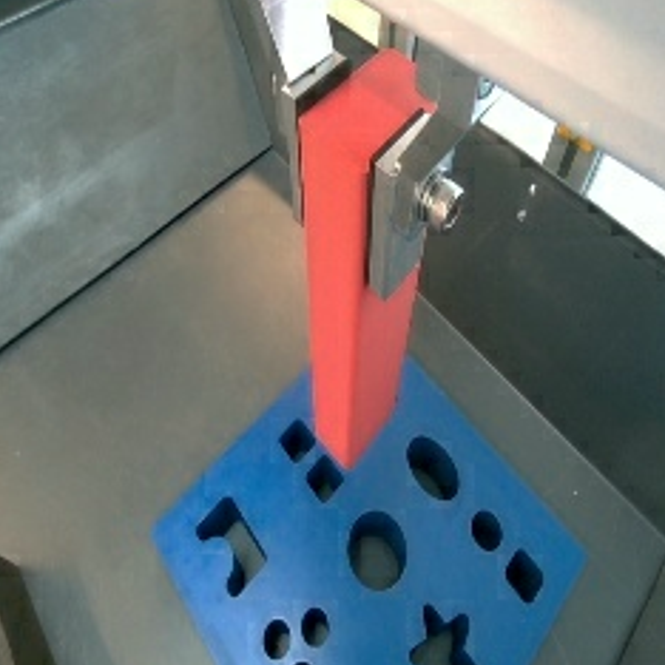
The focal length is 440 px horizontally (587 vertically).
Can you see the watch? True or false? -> False.
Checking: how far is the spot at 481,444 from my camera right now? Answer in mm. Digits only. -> 355
